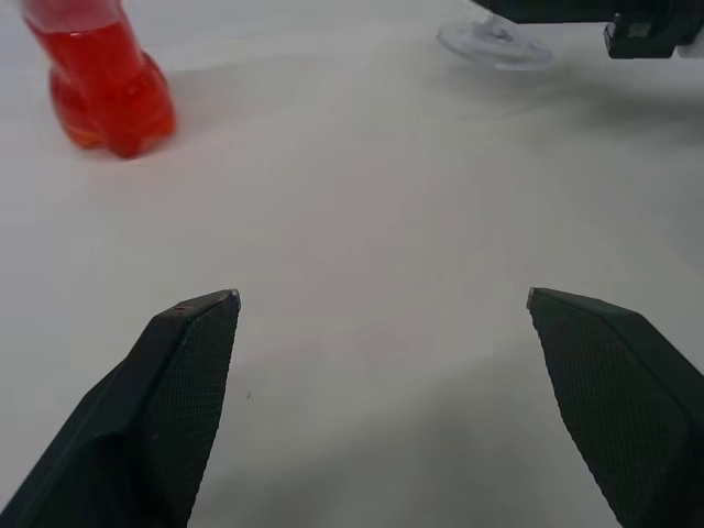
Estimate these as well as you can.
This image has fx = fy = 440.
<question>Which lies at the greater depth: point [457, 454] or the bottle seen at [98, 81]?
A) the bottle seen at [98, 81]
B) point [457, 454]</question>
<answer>A</answer>
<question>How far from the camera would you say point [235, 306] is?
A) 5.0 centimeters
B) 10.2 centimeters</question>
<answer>B</answer>
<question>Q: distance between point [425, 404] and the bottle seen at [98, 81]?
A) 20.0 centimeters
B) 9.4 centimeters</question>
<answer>A</answer>
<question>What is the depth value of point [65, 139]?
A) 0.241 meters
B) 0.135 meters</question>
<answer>A</answer>
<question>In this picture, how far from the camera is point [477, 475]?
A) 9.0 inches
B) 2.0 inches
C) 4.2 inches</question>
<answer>C</answer>
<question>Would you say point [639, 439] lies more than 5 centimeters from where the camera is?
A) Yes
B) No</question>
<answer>A</answer>
